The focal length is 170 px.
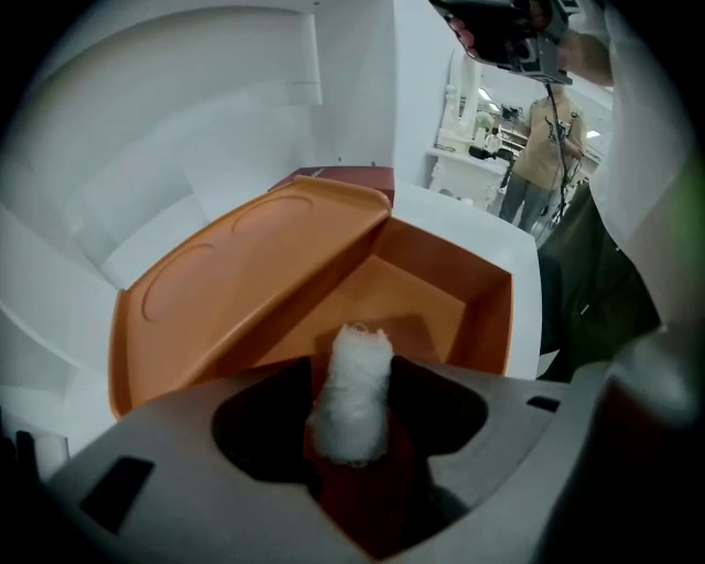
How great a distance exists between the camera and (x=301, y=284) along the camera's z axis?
0.101 m

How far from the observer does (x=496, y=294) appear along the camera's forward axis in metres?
0.113

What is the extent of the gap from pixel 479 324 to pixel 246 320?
0.174 meters

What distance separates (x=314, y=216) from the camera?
0.142 meters

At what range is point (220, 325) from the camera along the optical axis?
0.079 meters

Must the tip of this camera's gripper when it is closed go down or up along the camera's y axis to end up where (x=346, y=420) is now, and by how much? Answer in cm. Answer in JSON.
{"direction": "down", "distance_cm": 2.3}

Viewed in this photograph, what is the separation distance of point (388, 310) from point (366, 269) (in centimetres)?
5.1

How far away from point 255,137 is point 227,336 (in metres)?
0.436

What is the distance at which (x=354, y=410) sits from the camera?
77mm

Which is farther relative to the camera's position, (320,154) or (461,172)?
(461,172)

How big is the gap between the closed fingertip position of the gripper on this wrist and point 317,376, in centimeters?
4.0

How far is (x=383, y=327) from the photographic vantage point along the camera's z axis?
0.452 ft

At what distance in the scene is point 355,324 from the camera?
13.9 centimetres

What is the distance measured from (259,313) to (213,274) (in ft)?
0.189

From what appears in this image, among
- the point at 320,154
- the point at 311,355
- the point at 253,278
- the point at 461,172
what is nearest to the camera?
the point at 253,278

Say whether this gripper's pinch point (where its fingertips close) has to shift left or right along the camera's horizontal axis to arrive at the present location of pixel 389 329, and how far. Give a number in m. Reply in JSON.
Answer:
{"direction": "right", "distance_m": 0.024}

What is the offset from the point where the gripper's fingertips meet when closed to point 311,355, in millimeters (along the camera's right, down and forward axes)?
(-40, 7, 13)

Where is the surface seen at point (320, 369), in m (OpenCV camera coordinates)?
(-0.025, 0.072, 0.122)

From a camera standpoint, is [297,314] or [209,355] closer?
[209,355]

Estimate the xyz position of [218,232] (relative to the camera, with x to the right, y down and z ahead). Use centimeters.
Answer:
(-13.1, -4.6, 13.5)

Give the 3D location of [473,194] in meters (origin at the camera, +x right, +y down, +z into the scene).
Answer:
(0.776, -0.545, 0.852)

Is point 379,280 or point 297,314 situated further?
point 379,280

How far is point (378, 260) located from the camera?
18.5 centimetres

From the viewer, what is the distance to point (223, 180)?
28.1 centimetres

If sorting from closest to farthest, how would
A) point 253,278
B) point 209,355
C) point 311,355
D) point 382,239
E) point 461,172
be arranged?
point 209,355
point 253,278
point 311,355
point 382,239
point 461,172

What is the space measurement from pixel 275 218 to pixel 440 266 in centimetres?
16.0

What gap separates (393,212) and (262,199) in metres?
0.215
